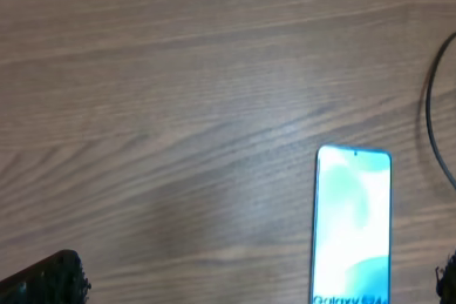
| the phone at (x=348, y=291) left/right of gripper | Right. |
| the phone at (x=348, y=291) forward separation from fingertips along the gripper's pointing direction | 184 mm. |
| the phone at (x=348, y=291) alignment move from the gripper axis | Right 73 mm, then down 212 mm. |
